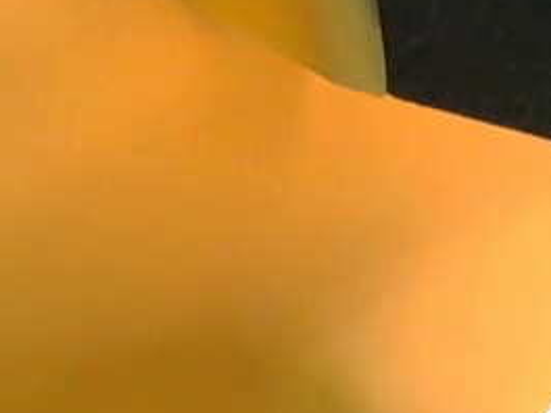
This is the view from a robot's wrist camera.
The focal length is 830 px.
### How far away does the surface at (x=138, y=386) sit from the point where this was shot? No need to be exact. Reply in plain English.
Estimated at 0.09 m.

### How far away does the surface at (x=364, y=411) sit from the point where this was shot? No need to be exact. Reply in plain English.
Estimated at 0.10 m.

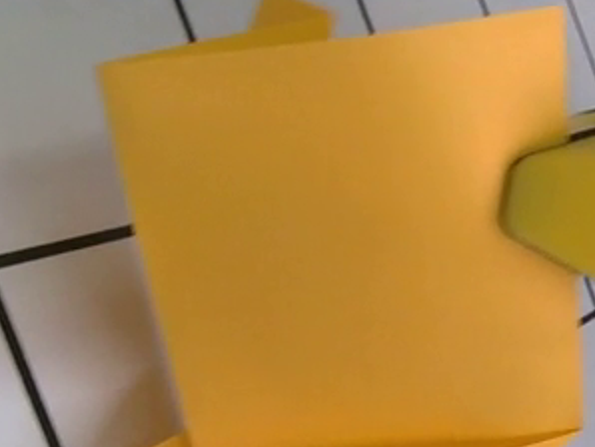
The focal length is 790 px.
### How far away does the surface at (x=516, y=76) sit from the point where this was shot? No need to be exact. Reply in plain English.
Estimated at 0.15 m.

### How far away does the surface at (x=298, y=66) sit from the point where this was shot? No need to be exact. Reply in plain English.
Estimated at 0.14 m.

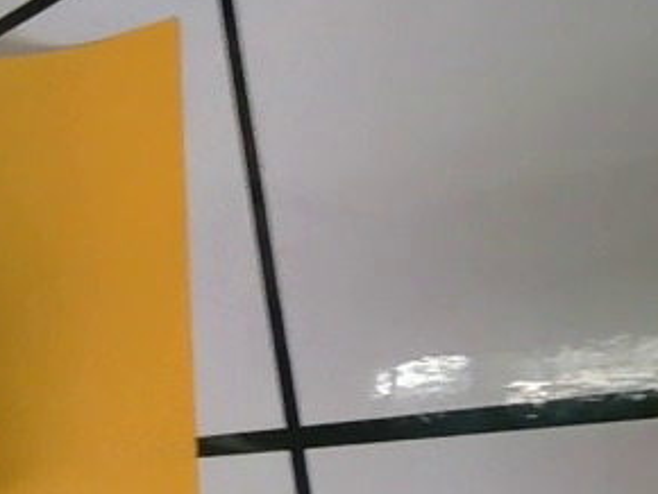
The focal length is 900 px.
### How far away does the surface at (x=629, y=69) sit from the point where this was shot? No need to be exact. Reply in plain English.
Estimated at 0.12 m.

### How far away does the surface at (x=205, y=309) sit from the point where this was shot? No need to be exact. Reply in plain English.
Estimated at 0.17 m.

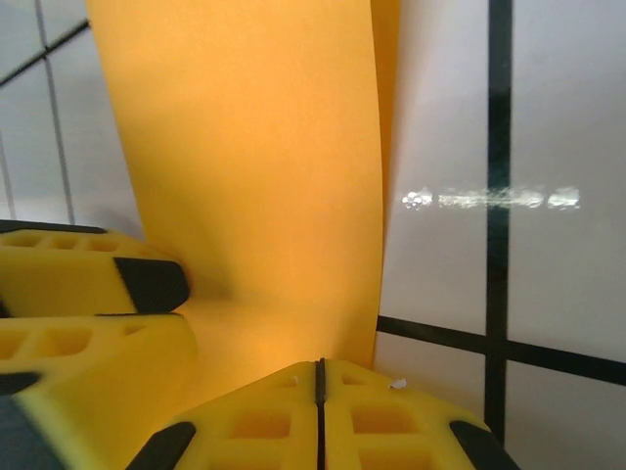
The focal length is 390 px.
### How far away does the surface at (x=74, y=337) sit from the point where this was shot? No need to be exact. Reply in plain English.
Estimated at 0.09 m.

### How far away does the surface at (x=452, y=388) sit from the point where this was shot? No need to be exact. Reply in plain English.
Estimated at 0.08 m.

